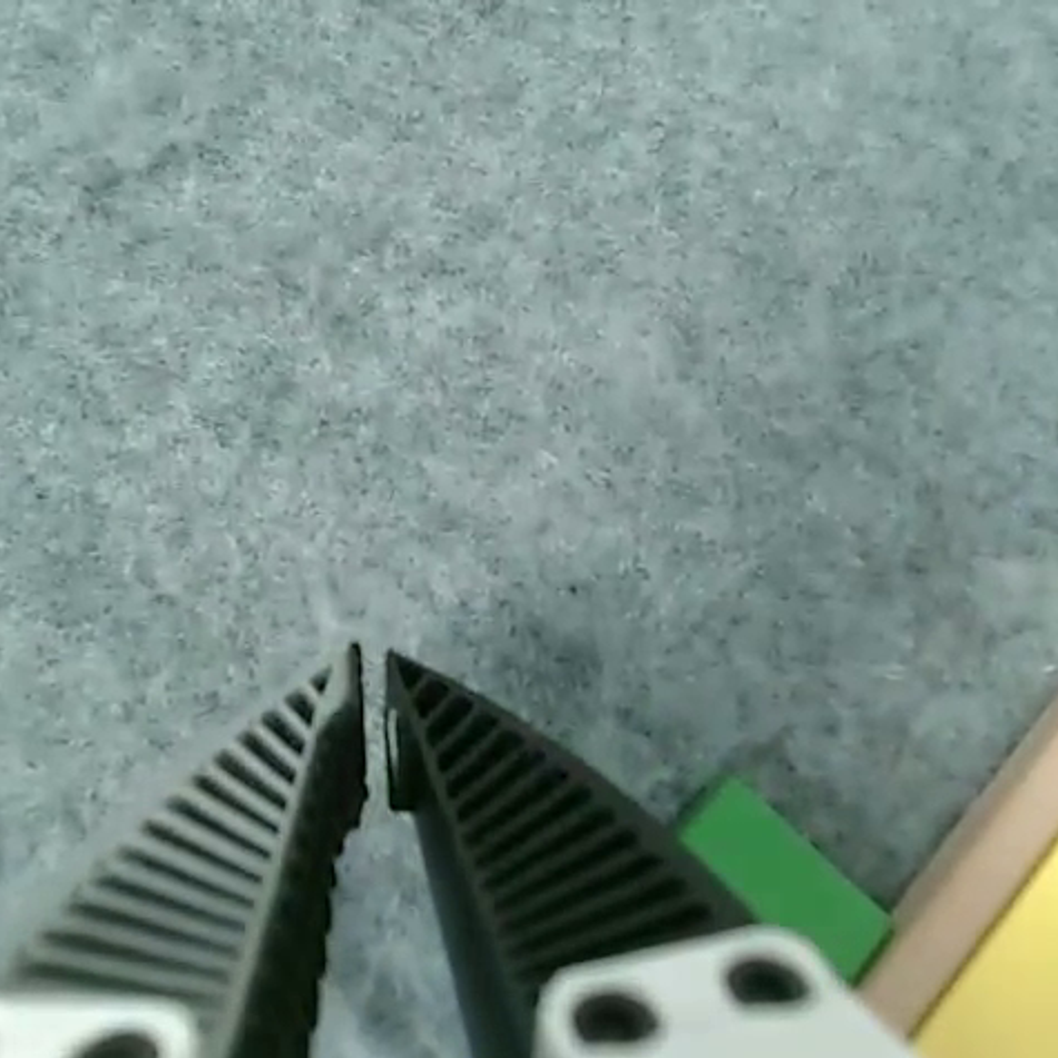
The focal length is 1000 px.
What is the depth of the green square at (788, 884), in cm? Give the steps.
Actual size ≈ 3.7 cm
Edge pixels: (695, 798), (870, 960)
Size in the image = √((870 - 695)² + (960 - 798)²) = 238 px
Depth = focal length × actual size / size in the image = 1000 × 3.7 / 238 = 15.5 cm
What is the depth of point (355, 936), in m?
0.166
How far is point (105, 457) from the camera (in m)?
0.178
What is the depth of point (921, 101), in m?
0.211
